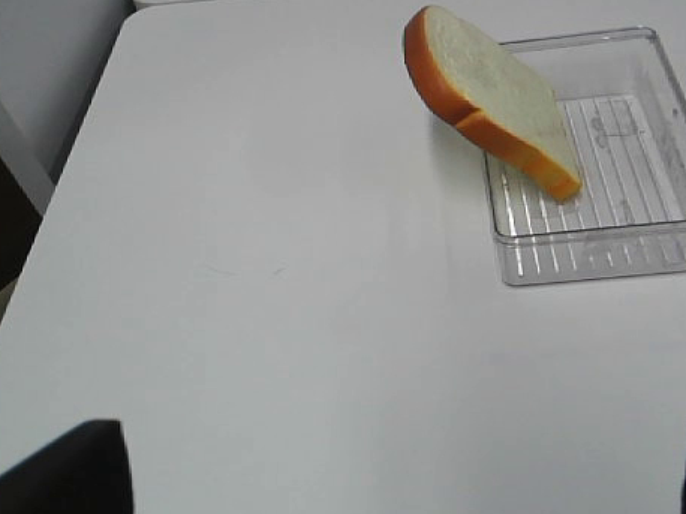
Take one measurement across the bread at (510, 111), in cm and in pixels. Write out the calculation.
True span ≈ 13.9 cm
Edge pixels: (404, 32), (577, 161)
Span in the image = √((577 - 404)² + (161 - 32)²) = 216 px
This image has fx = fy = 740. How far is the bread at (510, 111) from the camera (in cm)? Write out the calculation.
Depth = focal length × true span / span in the image = 740 × 13.9 / 216 = 47.6 cm
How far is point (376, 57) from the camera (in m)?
0.612
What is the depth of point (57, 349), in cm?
44.7
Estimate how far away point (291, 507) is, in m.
0.369
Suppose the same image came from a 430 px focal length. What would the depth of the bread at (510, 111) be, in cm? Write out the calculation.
Depth = focal length × true span / span in the image = 430 × 13.9 / 216 = 27.7 cm
